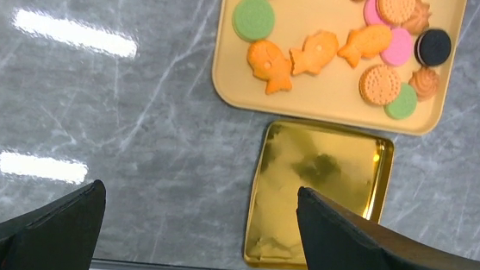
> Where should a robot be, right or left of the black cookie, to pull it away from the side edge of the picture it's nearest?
Left
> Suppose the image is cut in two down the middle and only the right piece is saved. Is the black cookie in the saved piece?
Yes
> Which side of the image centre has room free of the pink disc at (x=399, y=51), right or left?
Left
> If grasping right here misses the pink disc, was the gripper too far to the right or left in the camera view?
Left
